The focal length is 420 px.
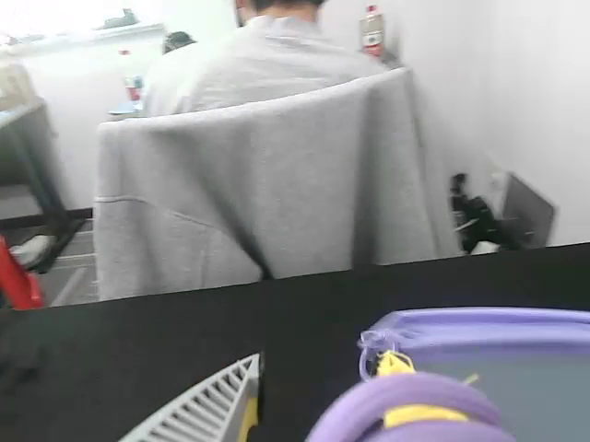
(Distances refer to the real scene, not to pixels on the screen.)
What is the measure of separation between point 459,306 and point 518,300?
5.4 cm

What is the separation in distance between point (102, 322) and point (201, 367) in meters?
0.13

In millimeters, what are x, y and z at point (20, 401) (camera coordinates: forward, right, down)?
(394, -249, 174)

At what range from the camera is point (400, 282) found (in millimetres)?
434

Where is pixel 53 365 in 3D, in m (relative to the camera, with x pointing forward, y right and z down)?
(0.419, -0.231, 0.148)

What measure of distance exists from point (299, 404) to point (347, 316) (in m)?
0.10

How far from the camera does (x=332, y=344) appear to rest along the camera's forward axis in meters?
0.39

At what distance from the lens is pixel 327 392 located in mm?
359

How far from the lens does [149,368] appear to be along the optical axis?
401mm

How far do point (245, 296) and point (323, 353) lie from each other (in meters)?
0.11

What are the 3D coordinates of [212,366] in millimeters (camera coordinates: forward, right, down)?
(392, -68, 140)

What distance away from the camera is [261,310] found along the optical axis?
43.1cm

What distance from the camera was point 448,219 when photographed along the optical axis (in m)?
0.50

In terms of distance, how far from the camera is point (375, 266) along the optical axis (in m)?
0.45

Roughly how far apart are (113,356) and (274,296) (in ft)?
0.55

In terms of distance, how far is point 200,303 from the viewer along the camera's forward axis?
449 mm

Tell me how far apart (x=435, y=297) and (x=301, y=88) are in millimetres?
275

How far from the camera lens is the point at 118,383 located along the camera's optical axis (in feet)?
1.29
